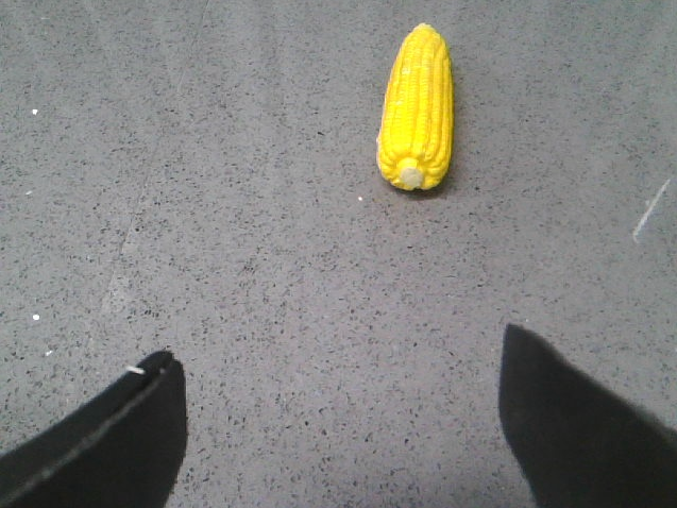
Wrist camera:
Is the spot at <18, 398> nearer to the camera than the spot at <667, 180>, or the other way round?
The spot at <18, 398>
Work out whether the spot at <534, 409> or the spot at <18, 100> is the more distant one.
The spot at <18, 100>
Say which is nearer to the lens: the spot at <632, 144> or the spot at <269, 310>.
The spot at <269, 310>
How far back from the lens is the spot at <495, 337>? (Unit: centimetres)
30.2 cm
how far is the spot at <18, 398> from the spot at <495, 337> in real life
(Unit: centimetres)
26.2 cm
